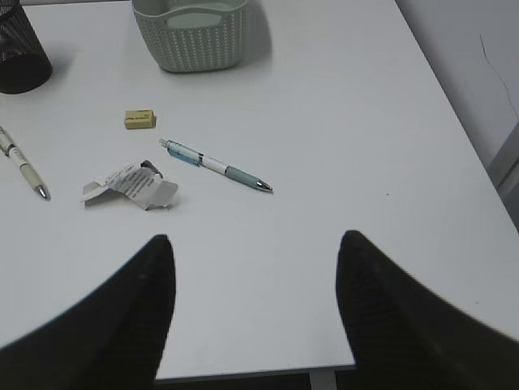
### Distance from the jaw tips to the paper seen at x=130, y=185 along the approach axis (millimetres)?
261

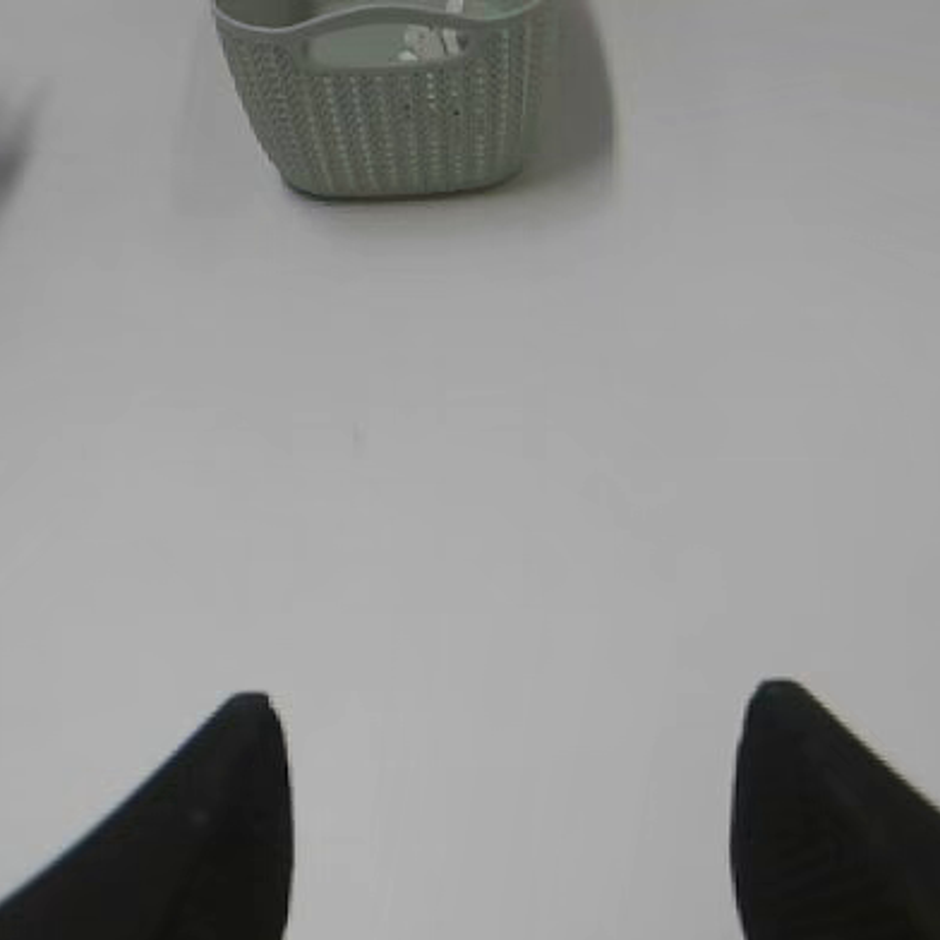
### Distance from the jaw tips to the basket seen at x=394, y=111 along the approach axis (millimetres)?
424

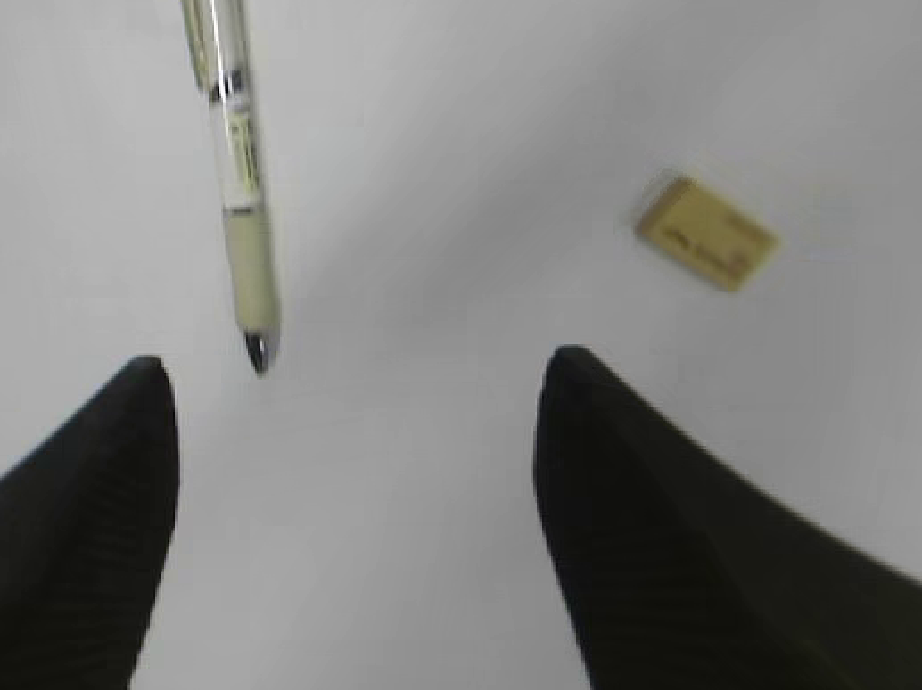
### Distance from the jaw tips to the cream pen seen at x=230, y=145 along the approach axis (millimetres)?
132

